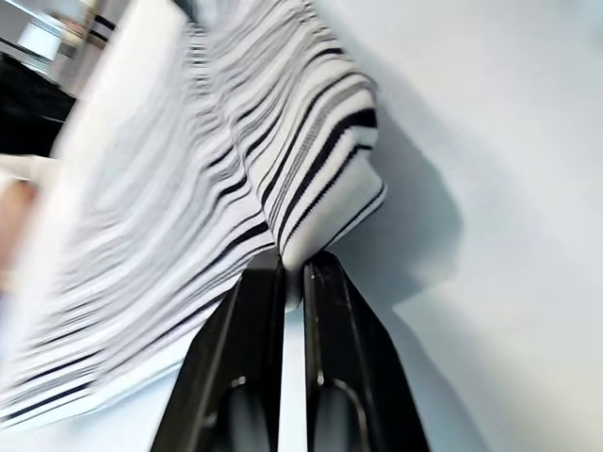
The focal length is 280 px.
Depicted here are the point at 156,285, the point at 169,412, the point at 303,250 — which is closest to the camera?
the point at 169,412

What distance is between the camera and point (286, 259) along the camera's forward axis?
0.079 meters

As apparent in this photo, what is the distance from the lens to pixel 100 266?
9.04 inches

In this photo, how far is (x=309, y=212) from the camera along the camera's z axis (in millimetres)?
78

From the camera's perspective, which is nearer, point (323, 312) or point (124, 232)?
point (323, 312)

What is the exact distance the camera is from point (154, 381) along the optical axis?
150 mm

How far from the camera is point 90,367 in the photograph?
0.186m

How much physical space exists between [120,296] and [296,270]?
6.87 inches

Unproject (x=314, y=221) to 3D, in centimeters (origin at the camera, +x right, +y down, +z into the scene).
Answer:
(0.3, -0.5, 7.8)

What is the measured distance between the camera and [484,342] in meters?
0.079

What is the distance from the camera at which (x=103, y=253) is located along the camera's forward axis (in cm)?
23.4

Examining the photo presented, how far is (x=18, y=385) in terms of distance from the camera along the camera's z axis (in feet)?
0.688

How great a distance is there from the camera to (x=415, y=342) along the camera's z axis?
85 millimetres

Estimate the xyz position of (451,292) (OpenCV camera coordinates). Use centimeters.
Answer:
(4.3, 1.5, 8.3)

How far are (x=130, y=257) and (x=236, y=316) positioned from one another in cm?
18.2

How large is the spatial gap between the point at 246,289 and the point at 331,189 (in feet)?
0.112

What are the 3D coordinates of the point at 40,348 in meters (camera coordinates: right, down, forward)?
(-0.203, 0.083, 0.218)

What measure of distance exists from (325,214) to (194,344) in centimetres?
4.5

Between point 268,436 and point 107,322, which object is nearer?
point 268,436

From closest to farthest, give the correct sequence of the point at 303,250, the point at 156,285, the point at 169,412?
the point at 169,412 < the point at 303,250 < the point at 156,285

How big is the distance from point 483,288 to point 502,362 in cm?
2.0
